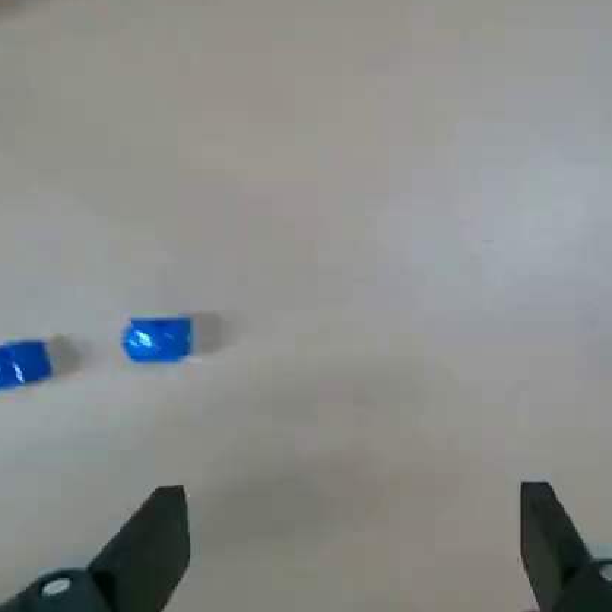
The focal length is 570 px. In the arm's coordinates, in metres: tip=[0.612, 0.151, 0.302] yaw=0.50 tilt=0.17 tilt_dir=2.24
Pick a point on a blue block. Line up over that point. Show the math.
Blue block: at (149, 338)
Going straight down, the gripper lands at: (392, 375)
Offset right in the image ≈ -0.167 m
Offset up in the image ≈ 0.033 m
Image right, in the arm's axes = (cos(yaw), sin(yaw)) = (cos(0.50), sin(0.50)) = (0.878, 0.479)
Image up, in the arm's axes = (-sin(yaw), cos(yaw)) = (-0.479, 0.878)
Move = offset right * image right + offset up * image up = -0.167 * (0.878, 0.479) + 0.033 * (-0.479, 0.878) = (-0.162, -0.051) m
New position = tip + move = (0.612, 0.151) + (-0.162, -0.051) = (0.450, 0.100) m
Length of the move = sqrt((-0.162)^2 + (-0.051)^2) = 0.170 m
Lined up before moving (within 0.02 m)? 0.170 >= 0.02, so no
